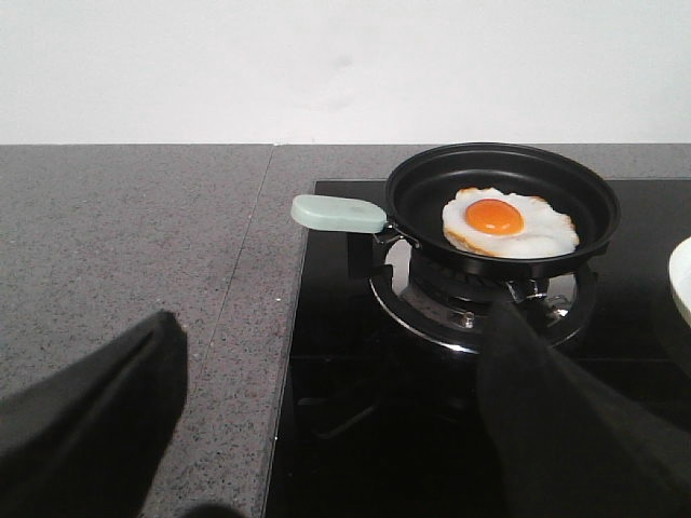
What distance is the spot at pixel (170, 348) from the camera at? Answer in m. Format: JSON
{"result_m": 0.100}
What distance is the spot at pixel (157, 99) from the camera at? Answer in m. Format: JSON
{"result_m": 0.643}
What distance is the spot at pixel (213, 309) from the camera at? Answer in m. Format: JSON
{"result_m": 0.422}
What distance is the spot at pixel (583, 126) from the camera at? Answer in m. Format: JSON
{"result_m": 0.652}
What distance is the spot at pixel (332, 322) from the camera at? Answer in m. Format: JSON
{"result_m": 0.404}
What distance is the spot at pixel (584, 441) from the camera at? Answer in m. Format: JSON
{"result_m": 0.079}
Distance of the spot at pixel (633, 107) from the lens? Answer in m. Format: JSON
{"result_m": 0.635}
